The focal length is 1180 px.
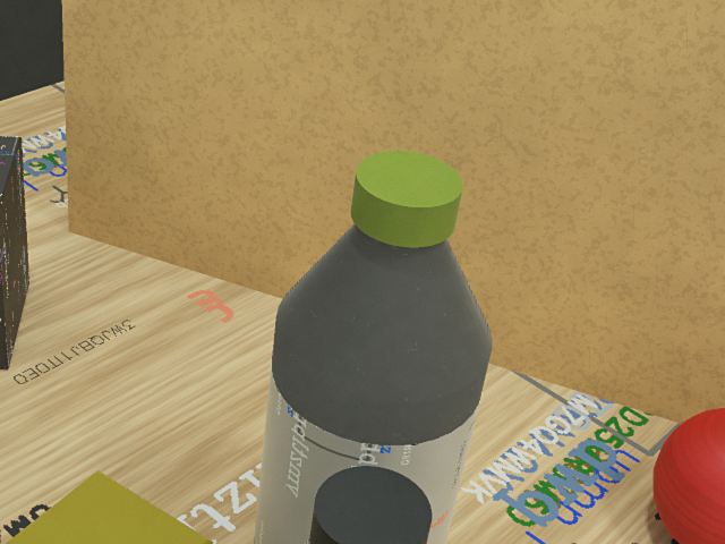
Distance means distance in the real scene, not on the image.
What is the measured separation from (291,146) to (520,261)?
0.366ft

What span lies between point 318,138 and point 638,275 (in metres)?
0.148

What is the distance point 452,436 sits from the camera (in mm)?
350

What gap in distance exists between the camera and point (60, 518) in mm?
374

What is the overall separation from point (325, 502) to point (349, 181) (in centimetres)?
24.0

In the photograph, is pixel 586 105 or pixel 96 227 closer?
pixel 586 105

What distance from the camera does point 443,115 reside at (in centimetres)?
48.3

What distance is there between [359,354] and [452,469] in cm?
5.8

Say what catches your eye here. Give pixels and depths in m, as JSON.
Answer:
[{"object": "bottle", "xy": [376, 353], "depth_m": 0.328}]

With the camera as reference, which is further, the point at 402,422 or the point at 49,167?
the point at 49,167

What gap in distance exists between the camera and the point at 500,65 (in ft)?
1.520

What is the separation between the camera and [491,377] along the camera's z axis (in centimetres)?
53.4

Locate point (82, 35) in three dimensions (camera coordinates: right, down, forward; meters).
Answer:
(-0.125, -0.105, 0.522)

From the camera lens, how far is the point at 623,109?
45.6 centimetres

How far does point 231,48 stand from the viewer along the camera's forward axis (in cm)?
50.0

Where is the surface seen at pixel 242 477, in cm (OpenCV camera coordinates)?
(-4.7, 8.1, 46.5)

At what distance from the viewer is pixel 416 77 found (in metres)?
0.478

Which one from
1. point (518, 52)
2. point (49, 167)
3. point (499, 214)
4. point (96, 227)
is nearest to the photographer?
point (518, 52)
